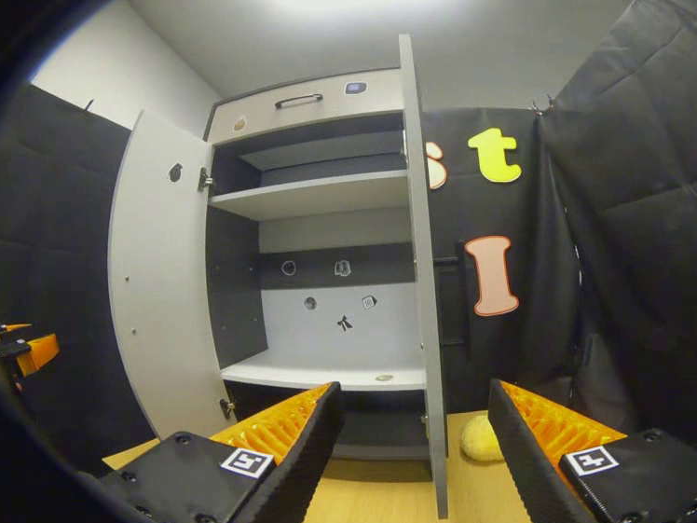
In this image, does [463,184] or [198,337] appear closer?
[198,337]

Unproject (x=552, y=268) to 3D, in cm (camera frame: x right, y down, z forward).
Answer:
(45.9, 2.0, 56.4)

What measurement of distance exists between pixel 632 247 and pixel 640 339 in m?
0.20

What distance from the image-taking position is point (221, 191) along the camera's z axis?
463 millimetres

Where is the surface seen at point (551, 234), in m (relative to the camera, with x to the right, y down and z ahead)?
(0.463, -0.073, 0.571)

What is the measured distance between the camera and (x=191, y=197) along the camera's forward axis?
15.57 inches

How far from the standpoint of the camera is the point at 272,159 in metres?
0.54

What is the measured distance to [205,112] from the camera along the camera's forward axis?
1.17 metres

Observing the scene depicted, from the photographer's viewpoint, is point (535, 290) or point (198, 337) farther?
point (535, 290)

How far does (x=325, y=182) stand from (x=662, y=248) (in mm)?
530

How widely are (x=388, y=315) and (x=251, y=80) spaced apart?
134.5 cm

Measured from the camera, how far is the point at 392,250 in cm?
53.6

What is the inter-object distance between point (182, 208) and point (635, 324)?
77.5 centimetres

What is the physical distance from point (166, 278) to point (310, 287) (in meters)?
0.28

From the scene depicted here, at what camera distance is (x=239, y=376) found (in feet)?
1.34

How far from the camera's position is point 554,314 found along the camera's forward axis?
21.58 inches

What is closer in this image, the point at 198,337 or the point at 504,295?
the point at 198,337

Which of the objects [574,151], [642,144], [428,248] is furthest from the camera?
[574,151]

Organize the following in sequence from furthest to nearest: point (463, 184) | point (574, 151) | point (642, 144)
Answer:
point (463, 184) → point (574, 151) → point (642, 144)

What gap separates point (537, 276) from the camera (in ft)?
1.93

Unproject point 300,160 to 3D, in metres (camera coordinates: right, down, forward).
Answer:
(-0.102, -0.221, 0.556)

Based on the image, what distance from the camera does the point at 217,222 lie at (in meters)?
0.46

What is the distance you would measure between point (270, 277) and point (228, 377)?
240mm
